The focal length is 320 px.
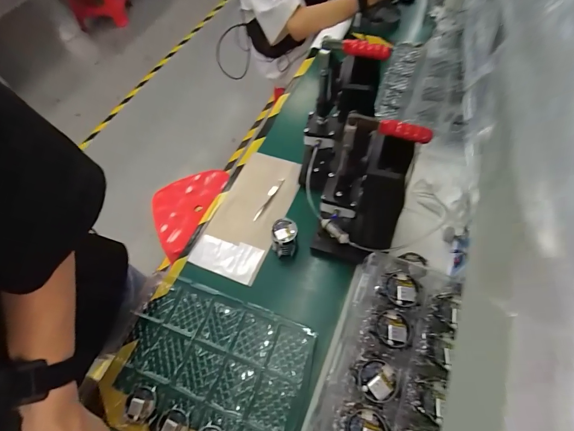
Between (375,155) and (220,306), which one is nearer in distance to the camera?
(375,155)

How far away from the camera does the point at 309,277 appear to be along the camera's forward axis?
56.3 centimetres

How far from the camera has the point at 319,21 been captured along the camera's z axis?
35.18 inches

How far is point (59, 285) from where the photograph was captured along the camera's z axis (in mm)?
308

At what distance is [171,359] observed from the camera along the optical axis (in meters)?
0.496

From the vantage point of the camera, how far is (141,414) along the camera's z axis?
1.481 feet

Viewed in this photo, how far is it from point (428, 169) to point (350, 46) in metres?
0.297

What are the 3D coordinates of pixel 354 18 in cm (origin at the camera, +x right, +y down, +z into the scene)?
(18.6, -54.2, 88.4)

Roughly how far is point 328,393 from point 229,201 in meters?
0.389

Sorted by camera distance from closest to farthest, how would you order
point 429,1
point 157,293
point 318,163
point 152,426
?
1. point 152,426
2. point 157,293
3. point 318,163
4. point 429,1

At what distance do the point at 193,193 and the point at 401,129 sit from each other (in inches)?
30.81

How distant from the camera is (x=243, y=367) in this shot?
18.92 inches

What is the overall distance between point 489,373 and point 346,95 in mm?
498

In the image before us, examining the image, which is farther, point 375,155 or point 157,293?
point 157,293

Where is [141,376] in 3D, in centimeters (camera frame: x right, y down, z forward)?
(-21.6, 23.9, 47.7)

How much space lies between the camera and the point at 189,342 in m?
0.503

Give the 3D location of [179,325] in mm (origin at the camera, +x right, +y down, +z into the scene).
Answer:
(-175, 178, 521)

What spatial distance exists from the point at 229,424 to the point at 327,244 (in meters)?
0.302

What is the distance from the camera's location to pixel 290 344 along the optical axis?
19.25 inches

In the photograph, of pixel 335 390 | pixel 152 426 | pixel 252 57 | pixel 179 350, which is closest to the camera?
pixel 335 390

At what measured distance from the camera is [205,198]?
1.006m

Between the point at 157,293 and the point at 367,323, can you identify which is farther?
the point at 157,293

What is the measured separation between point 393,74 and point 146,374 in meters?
0.774
